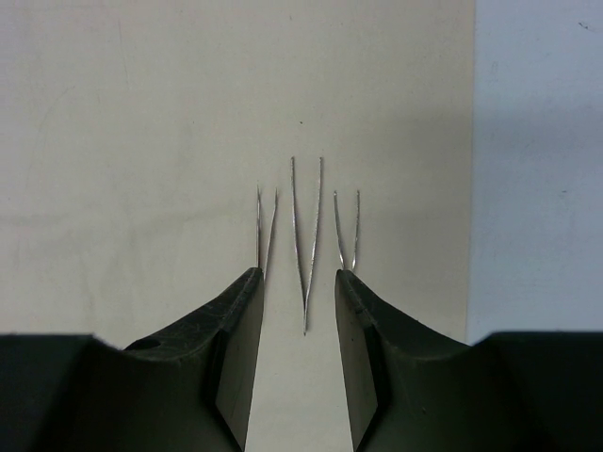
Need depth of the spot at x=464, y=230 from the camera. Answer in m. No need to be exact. about 0.26 m
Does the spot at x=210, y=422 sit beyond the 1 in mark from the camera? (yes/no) yes
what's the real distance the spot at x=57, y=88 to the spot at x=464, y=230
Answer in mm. about 321 mm
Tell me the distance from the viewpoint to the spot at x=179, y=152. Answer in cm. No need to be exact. about 28 cm
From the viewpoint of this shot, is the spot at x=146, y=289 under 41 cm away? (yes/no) yes
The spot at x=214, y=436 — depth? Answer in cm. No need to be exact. about 7 cm
